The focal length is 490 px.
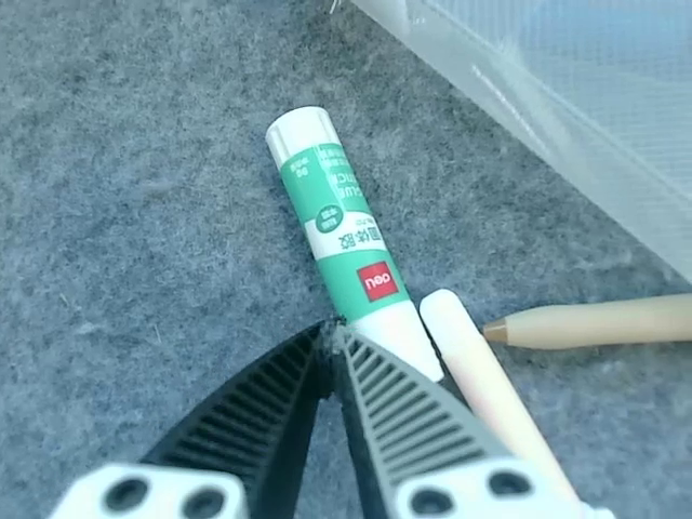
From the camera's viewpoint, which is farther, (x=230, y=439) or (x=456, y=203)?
(x=456, y=203)

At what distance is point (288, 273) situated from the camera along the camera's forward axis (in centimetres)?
14.4

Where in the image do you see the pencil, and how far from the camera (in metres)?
[595,320], 0.118 metres

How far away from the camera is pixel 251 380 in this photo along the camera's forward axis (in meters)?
0.10

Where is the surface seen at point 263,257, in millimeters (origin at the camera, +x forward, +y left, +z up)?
(147, 25, 1)

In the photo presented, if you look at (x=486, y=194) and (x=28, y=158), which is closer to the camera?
(x=486, y=194)

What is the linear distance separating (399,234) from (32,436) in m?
0.13

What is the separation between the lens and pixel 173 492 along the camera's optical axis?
0.07 meters

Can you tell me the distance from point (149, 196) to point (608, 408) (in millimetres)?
145

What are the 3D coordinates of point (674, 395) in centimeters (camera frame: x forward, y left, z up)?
(11.6, -7.8, -3.2)

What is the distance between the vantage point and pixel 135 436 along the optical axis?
149 millimetres

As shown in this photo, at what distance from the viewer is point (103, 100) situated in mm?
168

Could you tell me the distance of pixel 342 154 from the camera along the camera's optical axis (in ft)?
0.43

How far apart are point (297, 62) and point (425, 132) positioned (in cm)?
4.7

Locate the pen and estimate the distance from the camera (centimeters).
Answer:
(487, 388), 11.8 centimeters

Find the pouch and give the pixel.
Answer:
[563,98]

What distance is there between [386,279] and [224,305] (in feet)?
0.18

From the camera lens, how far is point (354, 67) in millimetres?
147

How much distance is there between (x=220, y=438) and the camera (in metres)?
0.09
